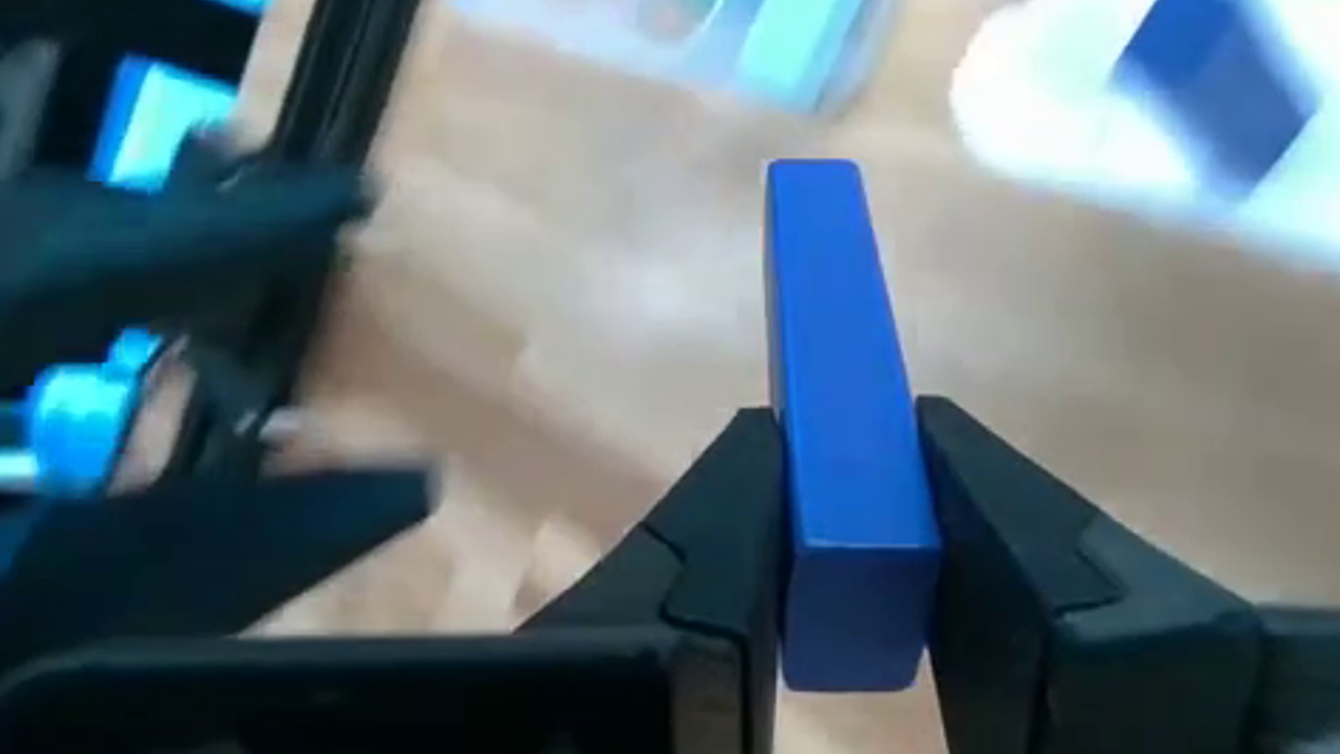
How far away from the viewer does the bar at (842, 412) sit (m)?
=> about 0.098 m
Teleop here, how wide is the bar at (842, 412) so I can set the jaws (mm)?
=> about 15 mm
